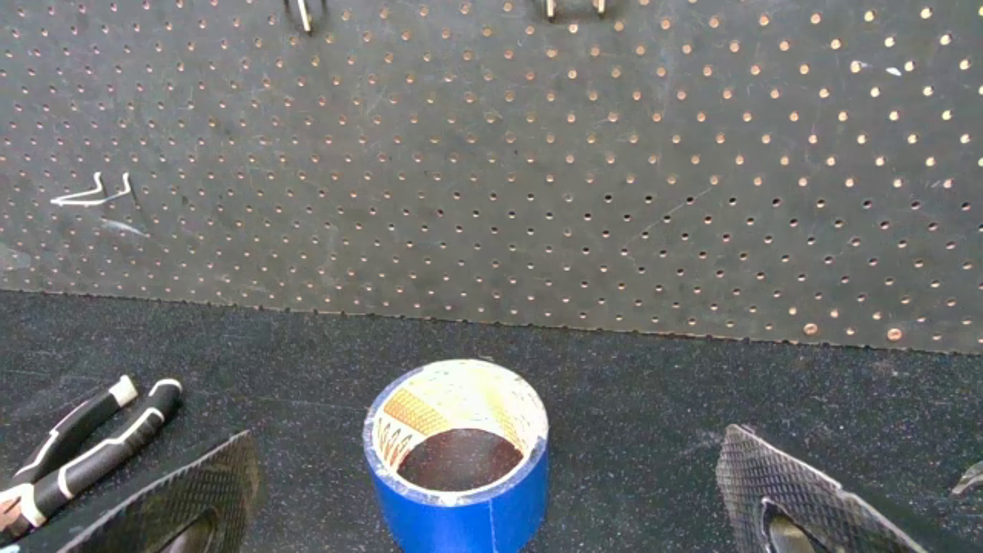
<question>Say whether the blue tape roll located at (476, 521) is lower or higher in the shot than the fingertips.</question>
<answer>lower</answer>
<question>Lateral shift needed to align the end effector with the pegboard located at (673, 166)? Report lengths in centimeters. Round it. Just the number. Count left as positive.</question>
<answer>-11</answer>
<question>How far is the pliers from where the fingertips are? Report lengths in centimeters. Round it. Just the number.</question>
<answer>30</answer>
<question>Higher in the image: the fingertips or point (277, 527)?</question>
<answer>the fingertips</answer>
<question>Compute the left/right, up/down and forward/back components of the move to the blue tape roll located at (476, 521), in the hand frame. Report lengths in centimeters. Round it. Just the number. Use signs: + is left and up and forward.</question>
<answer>1, -12, 7</answer>
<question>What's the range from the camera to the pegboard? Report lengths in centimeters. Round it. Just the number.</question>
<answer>31</answer>
